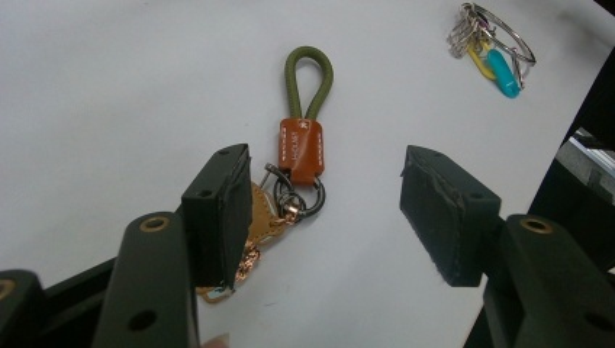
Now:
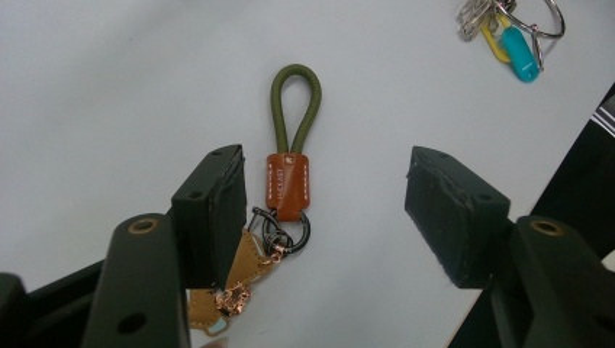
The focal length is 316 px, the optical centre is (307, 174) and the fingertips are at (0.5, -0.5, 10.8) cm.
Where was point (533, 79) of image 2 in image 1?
[515, 95]
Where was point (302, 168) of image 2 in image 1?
[316, 136]
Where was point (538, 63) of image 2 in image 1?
[519, 82]
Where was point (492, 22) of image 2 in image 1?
[477, 45]
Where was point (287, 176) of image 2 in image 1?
[301, 140]
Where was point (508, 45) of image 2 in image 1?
[493, 64]
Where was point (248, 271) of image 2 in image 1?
[259, 230]
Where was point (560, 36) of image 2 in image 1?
[534, 63]
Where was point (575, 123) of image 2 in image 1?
[554, 136]
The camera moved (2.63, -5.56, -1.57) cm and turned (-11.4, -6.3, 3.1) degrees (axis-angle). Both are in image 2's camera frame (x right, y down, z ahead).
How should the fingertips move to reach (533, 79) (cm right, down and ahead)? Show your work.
Same point in image 1: (515, 95)
Lens distortion: small
With the camera's turn undone = (515, 95) rotated by (11.4, 6.3, -3.1) degrees = (582, -2)
Parallax in y = -2 - 79 = -81 px
Pixels from centre = -2 - 174 = -176 px
Depth = (focal length * move down - pixels from centre * move ahead) / parallax = (316 * (-5.56) - (-176) * (-1.57)) / (-81) = (-1756.96 - 276.32) / (-81) = -2033.28 / (-81) = 25.1 cm
Right of the camera ~ 18.1 cm
Down from the camera ~ -7.7 cm
Offset = (right, down, depth) - fingertips = (18.1, -7.7, 25.1) - (0.5, -0.5, 10.8) = (17.6, -7.2, 14.3) cm
Between the fingers? no
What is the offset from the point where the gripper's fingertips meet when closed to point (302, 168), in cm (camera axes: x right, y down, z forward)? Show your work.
Same point in image 1: (316, 136)
Lens distortion: small
With the camera's turn undone = (316, 136) rotated by (11.4, 6.3, -3.1) degrees = (348, 68)
Parallax in y = 68 - 168 = -100 px
Pixels from centre = 68 - 174 = -106 px
Depth = (focal length * move down - pixels from centre * move ahead) / parallax = (316 * (-5.56) - (-106) * (-1.57)) / (-100) = (-1756.96 - 166.42) / (-100) = -1923.38 / (-100) = 19.2 cm
Right of the camera = (x - centre x) * depth / focal length = (302 - 307) * 19.2 / 316 = -0.3 cm
Down from the camera = (y - centre y) * depth / focal length = (168 - 174) * 19.2 / 316 = -0.4 cm
Offset = (right, down, depth) - fingertips = (-0.3, -0.4, 19.2) - (0.5, -0.5, 10.8) = (-0.8, 0.1, 8.4) cm
Between the fingers? no
